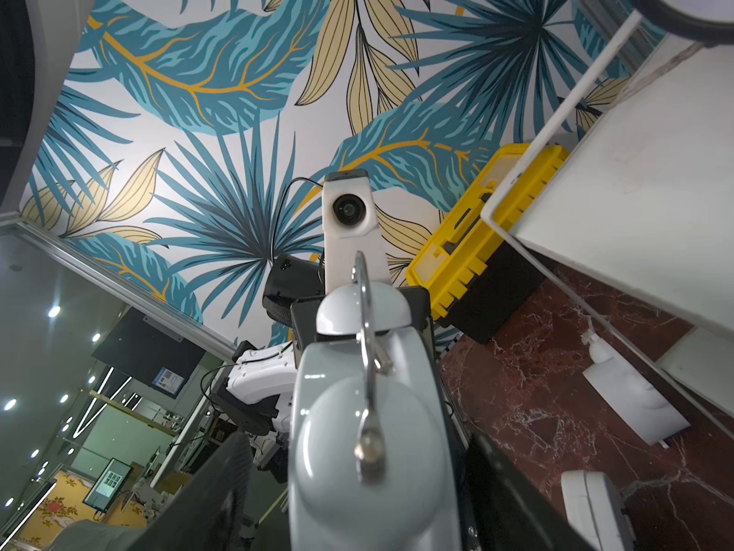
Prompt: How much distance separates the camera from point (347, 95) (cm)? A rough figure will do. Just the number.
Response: 61

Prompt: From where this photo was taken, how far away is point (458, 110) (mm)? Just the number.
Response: 646

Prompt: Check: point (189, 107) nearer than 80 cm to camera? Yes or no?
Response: Yes

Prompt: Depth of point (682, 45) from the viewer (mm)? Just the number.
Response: 166

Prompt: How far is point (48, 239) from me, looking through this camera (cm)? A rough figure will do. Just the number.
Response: 63

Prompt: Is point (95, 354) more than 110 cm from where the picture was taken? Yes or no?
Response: No

